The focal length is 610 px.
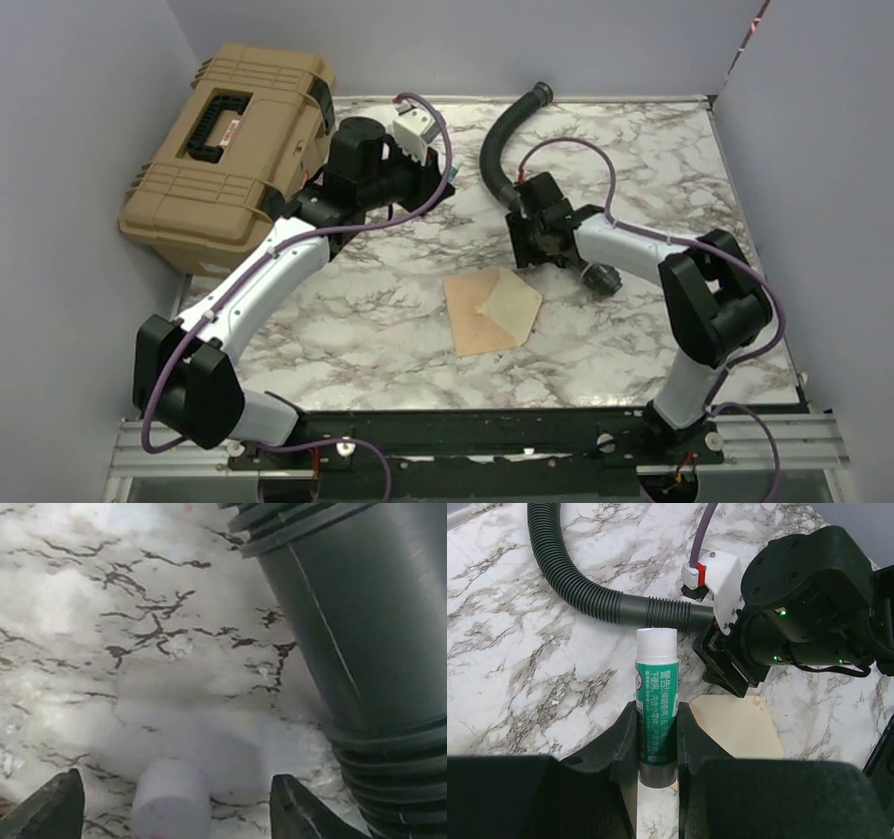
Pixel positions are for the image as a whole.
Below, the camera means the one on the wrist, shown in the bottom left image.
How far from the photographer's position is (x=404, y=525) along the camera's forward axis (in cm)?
9.7

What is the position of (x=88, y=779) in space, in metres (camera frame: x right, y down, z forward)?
(-0.036, 0.029, 0.160)

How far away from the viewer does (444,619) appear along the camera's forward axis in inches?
3.96

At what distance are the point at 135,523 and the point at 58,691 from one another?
4.6 cm

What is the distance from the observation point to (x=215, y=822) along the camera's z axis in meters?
0.17

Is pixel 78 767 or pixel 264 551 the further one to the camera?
pixel 78 767

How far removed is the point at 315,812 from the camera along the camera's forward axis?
11.4 centimetres

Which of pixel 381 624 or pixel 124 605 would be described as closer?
pixel 381 624

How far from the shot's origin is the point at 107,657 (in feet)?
0.50

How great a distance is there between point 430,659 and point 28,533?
0.10 m

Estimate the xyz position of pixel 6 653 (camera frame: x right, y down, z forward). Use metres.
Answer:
(-0.055, -0.004, 0.151)

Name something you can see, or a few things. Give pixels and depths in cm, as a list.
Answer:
- small white cap [171, 812]: 14.1 cm

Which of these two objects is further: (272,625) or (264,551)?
(272,625)

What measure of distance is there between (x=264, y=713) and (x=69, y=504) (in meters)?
0.07

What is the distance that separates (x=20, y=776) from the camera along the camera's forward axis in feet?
0.52

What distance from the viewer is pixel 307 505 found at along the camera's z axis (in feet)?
0.32

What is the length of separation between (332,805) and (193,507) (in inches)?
3.43

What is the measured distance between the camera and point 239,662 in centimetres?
15.4
